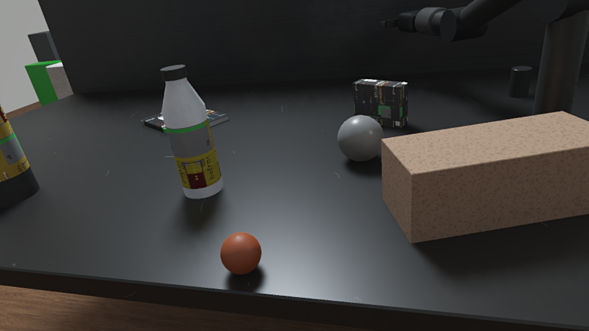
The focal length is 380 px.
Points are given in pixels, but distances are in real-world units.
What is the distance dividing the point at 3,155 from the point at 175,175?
241mm

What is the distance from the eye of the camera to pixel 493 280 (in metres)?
0.325

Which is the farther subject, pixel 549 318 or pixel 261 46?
pixel 261 46

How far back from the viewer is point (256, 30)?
1.030 meters

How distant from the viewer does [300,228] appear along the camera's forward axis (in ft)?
1.398

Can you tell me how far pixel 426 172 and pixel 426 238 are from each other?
0.075 m

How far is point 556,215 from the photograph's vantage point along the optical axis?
1.262ft

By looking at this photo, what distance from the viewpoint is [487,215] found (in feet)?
1.231

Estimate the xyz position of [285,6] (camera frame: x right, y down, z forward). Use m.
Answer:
(-0.023, -0.411, 0.983)

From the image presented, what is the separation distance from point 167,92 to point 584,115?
2.102 ft

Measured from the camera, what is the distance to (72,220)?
50.5 centimetres

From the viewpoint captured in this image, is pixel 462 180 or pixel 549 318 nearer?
pixel 549 318

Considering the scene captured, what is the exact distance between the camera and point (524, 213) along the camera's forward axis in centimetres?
37.9

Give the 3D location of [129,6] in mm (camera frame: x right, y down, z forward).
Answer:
(-474, -457, 1087)

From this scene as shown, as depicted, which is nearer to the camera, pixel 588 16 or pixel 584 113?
pixel 588 16

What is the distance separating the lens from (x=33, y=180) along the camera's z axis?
59.6 cm

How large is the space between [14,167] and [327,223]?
18.72 inches
